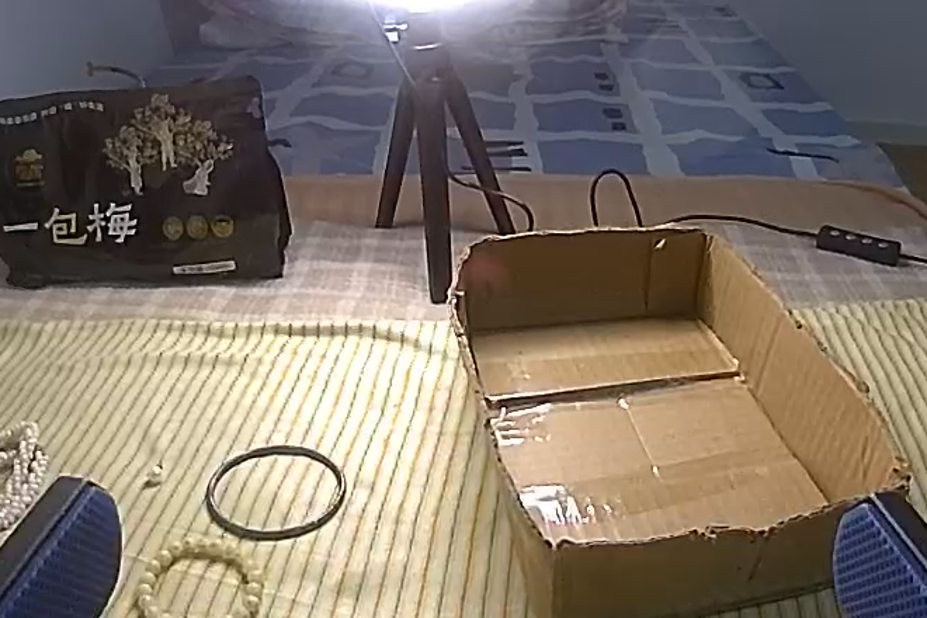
real distance the black printed bag at 115,186 to the cardboard box at 686,451 ... 434 millimeters
farther object (the cardboard box at 686,451 | the black printed bag) ... the black printed bag
the cardboard box at 686,451 - width ... 181 millimeters
